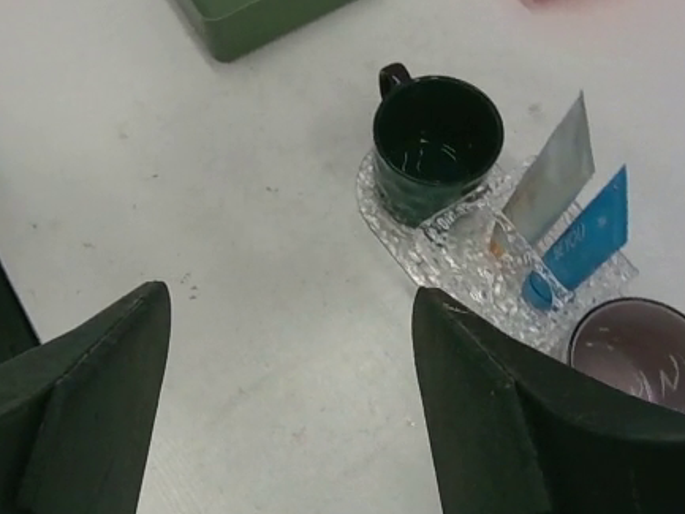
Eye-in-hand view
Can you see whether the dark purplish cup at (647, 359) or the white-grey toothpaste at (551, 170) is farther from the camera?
The dark purplish cup.
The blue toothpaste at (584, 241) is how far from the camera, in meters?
0.362 m.
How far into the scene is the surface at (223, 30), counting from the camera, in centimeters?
51.5 cm.
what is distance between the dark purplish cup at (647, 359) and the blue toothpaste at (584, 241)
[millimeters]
115 mm.
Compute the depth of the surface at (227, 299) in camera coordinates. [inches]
18.7 in.
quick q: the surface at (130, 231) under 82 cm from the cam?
Yes.
